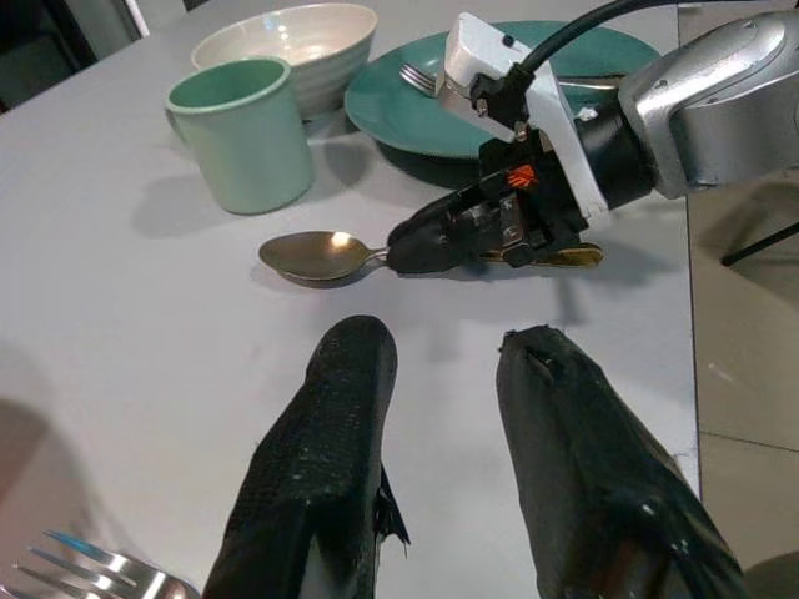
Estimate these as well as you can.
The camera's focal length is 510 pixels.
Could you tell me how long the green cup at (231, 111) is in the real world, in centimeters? Approximately 10.6 cm.
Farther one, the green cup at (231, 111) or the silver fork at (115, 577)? That's the green cup.
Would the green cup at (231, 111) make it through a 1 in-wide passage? no
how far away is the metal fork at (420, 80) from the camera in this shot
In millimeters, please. Looks like 428 mm.
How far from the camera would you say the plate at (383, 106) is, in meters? The plate at (383, 106) sits about 0.403 m away.
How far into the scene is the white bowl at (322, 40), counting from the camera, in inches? Around 18.8 in.
